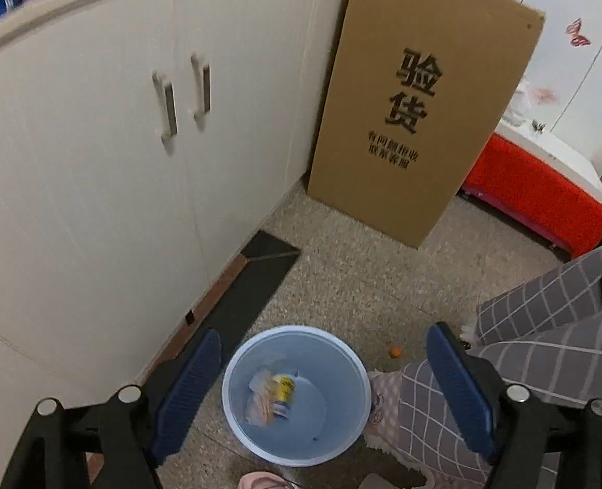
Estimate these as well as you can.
How much distance separates the camera from pixel (403,310) in centimeters? Leave out the unit.
89.1
How much distance separates the camera from pixel (554,388) in centimeters? Leave out the unit.
16.8
How much distance separates the camera from pixel (400,235) in centimeters? Leave out the unit.
102.8
How much distance separates the camera from pixel (357,227) in centimeters? Leave out the unit.
106.0
